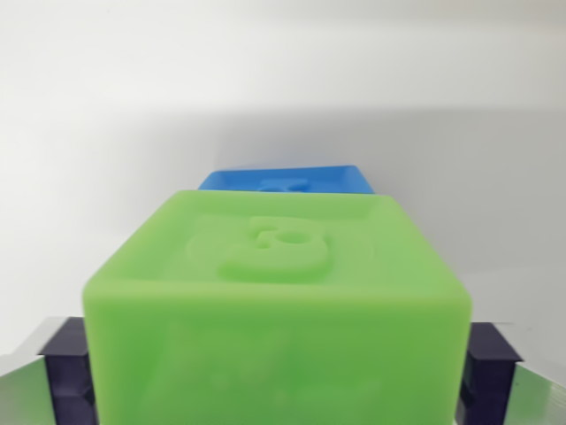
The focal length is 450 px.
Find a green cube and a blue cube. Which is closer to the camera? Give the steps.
Green cube: at (250, 307), depth ≈ 6.6 cm
Blue cube: at (345, 179), depth ≈ 15.5 cm
Comparison: 6.6 < 15.5
Closer: green cube
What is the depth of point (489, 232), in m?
0.172
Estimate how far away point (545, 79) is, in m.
0.157
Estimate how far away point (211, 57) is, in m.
0.155
